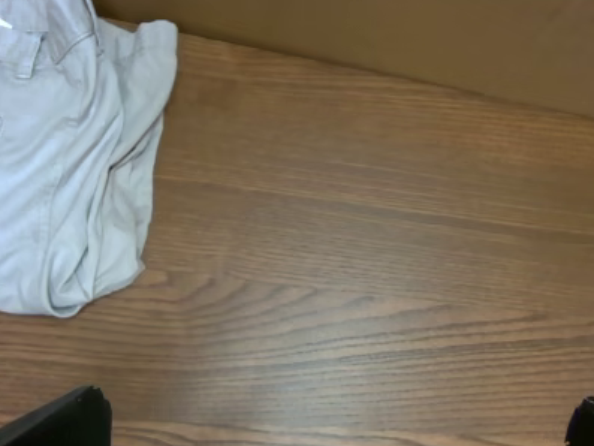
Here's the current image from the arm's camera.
Find the depth of pixel <449, 427>. (Unit: m) Number only.
0.422
Distance of pixel <178, 406> relative to pixel <542, 17> (m)? Number only.
0.473
What's the distance to pixel <162, 47> from the camera position (m)? Number only.
0.465
Distance of pixel <139, 8> from the lens (m)? Number only.
0.505
